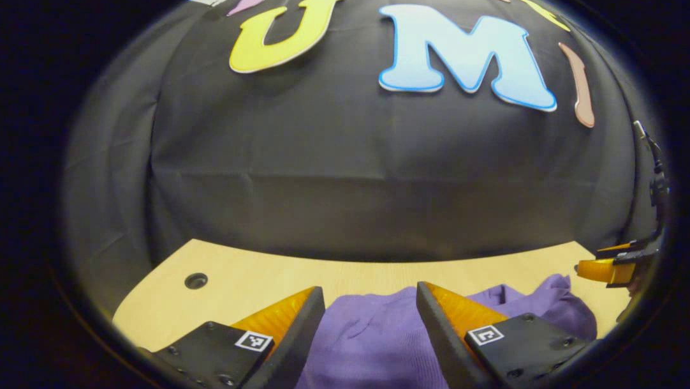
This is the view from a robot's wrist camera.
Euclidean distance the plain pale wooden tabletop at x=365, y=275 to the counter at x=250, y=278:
21.5 centimetres
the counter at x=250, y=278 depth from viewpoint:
32.4 centimetres
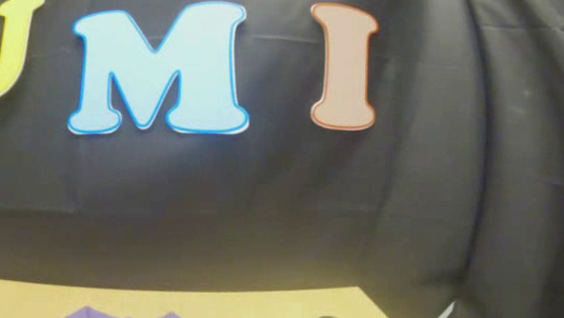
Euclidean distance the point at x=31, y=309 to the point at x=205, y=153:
49.0 centimetres
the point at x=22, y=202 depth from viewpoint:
55.4 centimetres
